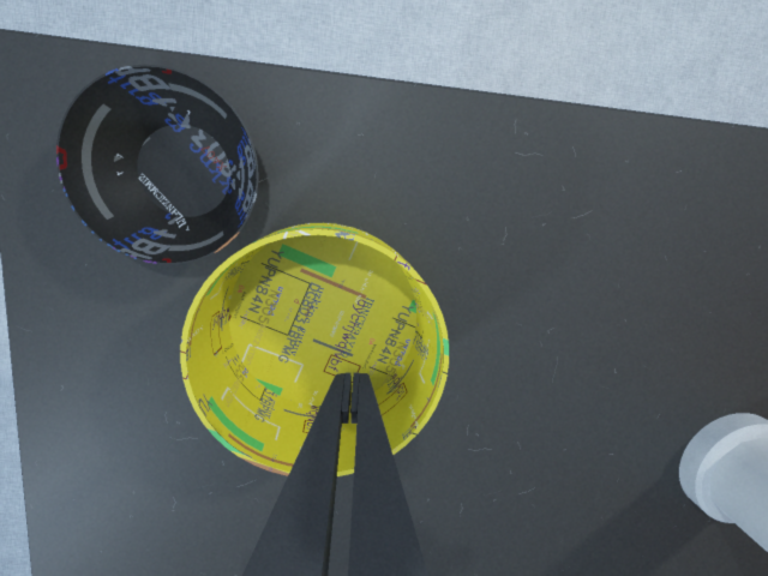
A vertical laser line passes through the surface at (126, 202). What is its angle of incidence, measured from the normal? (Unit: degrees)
approximately 54°
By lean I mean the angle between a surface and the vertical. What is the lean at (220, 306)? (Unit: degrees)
approximately 4°
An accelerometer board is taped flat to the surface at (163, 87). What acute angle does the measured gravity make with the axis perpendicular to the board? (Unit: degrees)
approximately 59°
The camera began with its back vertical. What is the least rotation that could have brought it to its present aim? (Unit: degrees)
approximately 76°
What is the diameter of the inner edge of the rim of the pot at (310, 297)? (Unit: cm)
approximately 13.5 cm
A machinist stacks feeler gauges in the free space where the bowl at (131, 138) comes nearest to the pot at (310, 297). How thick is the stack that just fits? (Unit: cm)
approximately 0.8 cm
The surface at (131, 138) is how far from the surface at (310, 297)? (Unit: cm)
approximately 14.2 cm
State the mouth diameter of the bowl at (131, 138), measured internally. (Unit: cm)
approximately 10.1 cm
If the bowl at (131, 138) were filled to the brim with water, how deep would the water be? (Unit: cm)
approximately 3.7 cm
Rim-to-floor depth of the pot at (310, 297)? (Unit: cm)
approximately 7.2 cm
